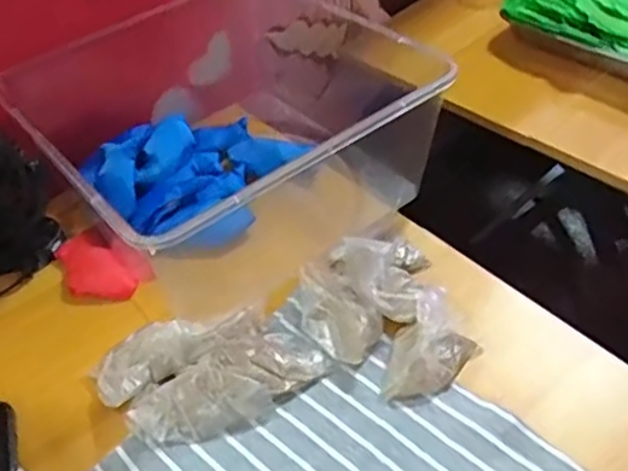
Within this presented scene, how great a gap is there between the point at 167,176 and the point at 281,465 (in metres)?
0.324

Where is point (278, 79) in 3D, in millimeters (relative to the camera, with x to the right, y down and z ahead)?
(-47, -208, 891)

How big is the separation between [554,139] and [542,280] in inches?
25.65

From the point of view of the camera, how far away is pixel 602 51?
0.800 metres

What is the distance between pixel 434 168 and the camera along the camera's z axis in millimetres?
1441

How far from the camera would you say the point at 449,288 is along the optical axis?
587 millimetres

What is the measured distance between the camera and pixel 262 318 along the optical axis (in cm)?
55.2

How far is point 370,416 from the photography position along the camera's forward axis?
1.590ft

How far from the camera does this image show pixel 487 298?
0.564 meters

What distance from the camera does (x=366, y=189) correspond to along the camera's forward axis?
0.651m

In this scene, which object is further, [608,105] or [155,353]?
[608,105]

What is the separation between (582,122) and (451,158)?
600 mm

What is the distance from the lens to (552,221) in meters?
1.348

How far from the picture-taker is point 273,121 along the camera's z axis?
0.746 metres

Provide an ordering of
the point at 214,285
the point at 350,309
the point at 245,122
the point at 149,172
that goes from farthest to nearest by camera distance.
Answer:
1. the point at 245,122
2. the point at 149,172
3. the point at 214,285
4. the point at 350,309

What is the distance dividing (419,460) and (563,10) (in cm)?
62.3

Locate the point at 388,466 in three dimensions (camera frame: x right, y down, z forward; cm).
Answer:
(5.0, 15.7, 45.7)

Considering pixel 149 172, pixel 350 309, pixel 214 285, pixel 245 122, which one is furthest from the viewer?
pixel 245 122

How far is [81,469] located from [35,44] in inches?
15.25

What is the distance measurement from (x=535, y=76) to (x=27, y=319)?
25.70 inches

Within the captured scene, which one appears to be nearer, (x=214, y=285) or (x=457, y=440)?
(x=457, y=440)

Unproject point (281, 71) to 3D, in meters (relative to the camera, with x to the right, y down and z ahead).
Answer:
(-0.042, -0.216, 0.887)

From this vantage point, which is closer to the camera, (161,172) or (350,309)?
(350,309)
